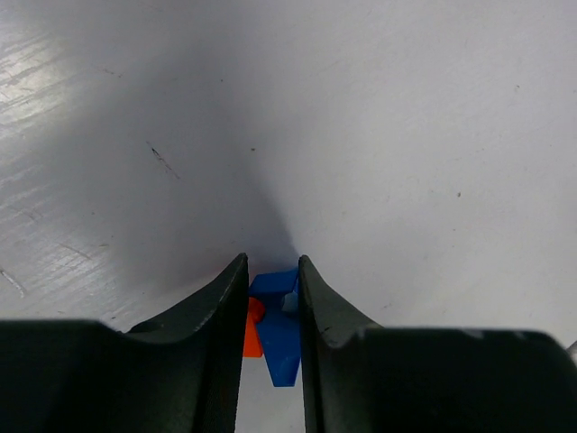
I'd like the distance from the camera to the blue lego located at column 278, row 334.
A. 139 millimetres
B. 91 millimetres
A. 139 millimetres
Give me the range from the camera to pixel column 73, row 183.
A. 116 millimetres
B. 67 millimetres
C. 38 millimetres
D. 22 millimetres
A. 116 millimetres
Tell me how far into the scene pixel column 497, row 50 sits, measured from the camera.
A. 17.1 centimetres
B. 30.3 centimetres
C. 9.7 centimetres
A. 17.1 centimetres
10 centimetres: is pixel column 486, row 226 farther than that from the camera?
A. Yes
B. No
A. Yes
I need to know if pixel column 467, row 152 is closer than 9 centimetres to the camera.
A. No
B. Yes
A. No
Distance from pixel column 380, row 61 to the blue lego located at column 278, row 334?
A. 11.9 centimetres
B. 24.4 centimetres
A. 11.9 centimetres
